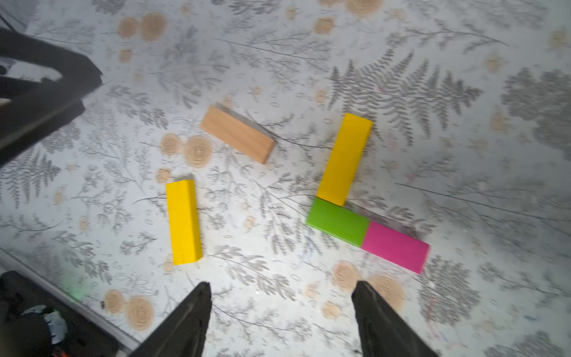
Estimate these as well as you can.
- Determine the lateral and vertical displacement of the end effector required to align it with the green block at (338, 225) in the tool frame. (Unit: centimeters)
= 6 to the right, then 5 down
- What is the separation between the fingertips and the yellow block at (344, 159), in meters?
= 0.15
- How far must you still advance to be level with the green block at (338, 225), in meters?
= 0.10
